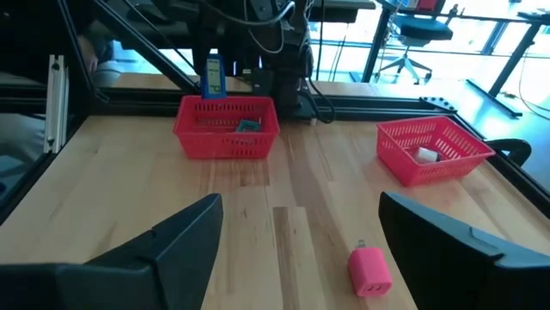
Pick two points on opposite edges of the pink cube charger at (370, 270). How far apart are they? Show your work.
Actual size ≈ 4.0 cm
Endpoints: (350, 276), (387, 266)
Apparent size = √((387 - 350)² + (276 - 266)²) = 38 px
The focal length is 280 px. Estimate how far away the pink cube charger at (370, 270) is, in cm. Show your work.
Depth = focal length × actual size / apparent size = 280 × 4.0 / 38 = 29.5 cm
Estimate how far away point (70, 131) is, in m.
0.457
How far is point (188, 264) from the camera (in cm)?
7.5
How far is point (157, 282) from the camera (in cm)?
6.0
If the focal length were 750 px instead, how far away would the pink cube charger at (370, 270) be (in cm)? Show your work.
Depth = focal length × actual size / apparent size = 750 × 4.0 / 38 = 78.9 cm
